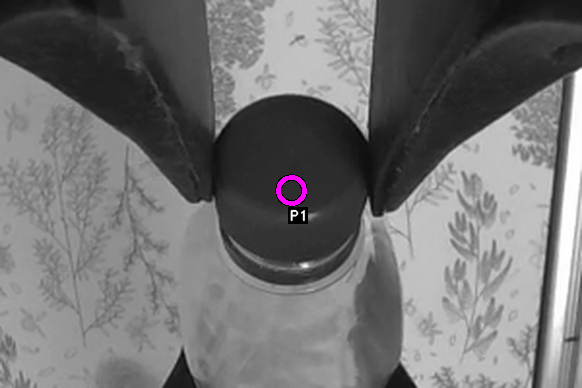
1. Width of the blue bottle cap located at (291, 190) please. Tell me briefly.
About 2.8 centimetres across.
